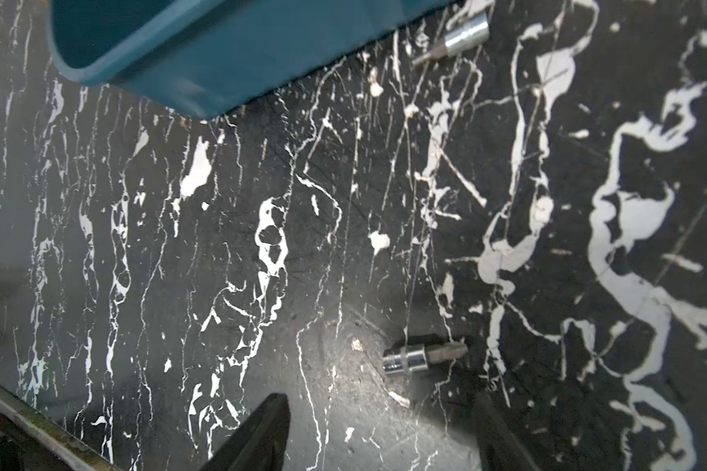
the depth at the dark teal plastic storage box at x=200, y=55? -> Approx. 128 mm
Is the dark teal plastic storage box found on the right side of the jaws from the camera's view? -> No
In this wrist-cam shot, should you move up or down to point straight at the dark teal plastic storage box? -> Up
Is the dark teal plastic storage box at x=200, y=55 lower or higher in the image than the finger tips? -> Higher
